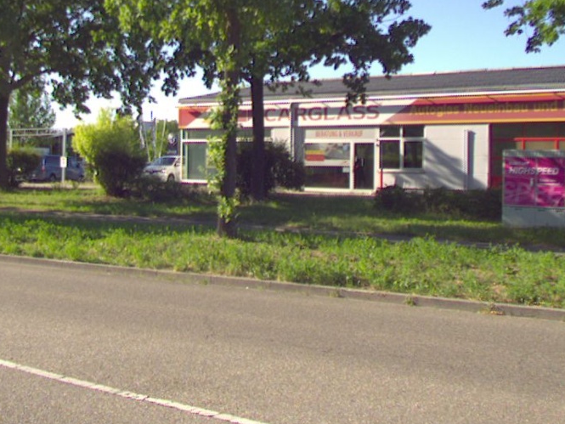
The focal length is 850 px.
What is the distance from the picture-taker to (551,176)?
18.9 meters

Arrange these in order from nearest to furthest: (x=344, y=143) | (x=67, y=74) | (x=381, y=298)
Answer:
(x=381, y=298)
(x=67, y=74)
(x=344, y=143)

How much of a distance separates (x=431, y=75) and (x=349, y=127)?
26.8 ft

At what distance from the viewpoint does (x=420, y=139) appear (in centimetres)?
3398

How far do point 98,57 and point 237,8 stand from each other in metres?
19.3

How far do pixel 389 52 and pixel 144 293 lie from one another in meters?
13.1

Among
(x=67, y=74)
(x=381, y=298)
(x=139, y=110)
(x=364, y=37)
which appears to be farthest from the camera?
(x=139, y=110)

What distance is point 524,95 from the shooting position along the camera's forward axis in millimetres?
31835

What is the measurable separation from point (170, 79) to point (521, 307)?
18713mm

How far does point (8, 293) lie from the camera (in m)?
10.6

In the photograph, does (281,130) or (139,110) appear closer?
(139,110)

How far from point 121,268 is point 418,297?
4.89 meters

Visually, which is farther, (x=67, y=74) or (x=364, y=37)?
(x=67, y=74)

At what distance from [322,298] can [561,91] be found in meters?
22.2

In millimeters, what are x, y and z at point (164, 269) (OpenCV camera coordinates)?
(-1855, 876, 13161)

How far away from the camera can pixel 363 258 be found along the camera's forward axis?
12770 millimetres

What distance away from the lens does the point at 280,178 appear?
25.4 m

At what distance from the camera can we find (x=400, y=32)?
73.6 ft

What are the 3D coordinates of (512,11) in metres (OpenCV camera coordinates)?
(5.26, -4.52, 20.24)

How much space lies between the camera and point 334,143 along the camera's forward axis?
118 ft

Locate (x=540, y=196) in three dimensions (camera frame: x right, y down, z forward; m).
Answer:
(5.43, -0.35, 19.00)

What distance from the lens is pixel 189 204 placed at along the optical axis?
86.3 feet

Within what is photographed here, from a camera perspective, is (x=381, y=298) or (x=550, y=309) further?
(x=381, y=298)
